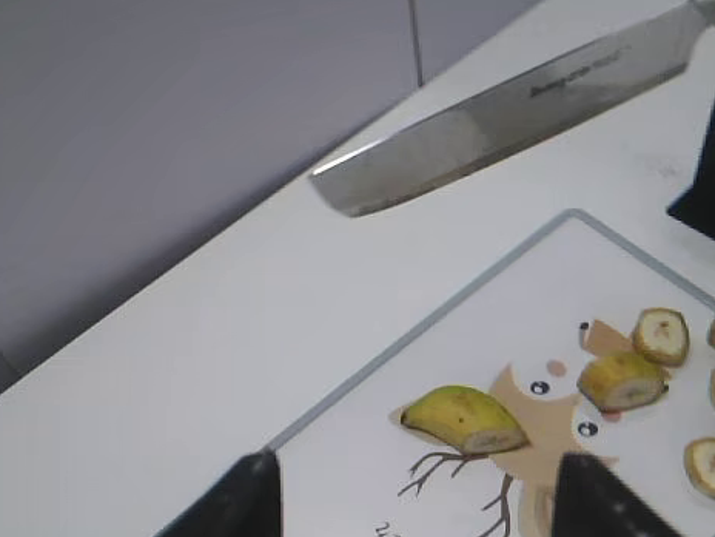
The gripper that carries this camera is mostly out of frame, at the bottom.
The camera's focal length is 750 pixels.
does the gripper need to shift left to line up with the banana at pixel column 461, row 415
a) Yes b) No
b)

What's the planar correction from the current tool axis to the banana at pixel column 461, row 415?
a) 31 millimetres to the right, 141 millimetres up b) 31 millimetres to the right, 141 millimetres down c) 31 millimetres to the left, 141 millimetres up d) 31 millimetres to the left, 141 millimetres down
b)

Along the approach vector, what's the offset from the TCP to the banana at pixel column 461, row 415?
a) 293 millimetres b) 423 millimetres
a)

